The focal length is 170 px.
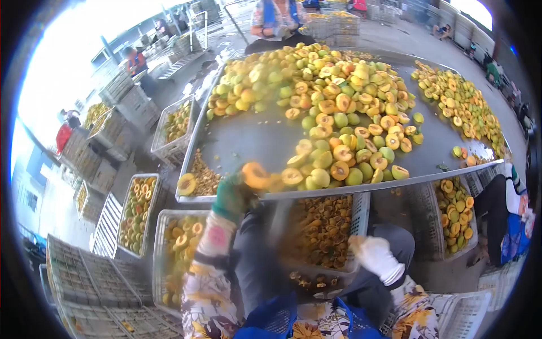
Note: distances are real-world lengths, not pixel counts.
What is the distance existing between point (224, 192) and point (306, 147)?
0.354m

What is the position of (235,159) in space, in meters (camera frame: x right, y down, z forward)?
(-0.159, -0.043, 0.666)

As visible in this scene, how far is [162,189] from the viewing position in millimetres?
964

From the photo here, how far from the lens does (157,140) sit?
1134 mm

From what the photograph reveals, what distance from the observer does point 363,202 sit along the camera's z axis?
0.671 m

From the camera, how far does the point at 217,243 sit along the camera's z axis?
32.7 cm

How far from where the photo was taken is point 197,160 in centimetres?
69.0

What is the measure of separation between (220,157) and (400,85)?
3.523 ft

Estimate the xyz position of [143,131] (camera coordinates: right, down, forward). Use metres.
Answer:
(-1.675, -0.495, 1.667)

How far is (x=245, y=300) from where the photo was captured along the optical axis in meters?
0.421

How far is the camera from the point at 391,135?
22.46 inches

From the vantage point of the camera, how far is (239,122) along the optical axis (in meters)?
0.786

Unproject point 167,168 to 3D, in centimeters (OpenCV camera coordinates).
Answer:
(-94.4, -1.9, 128.8)

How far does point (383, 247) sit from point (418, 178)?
1.119ft

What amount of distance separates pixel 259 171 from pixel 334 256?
608 millimetres

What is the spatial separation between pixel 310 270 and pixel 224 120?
835mm

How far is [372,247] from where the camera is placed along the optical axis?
33.3 centimetres
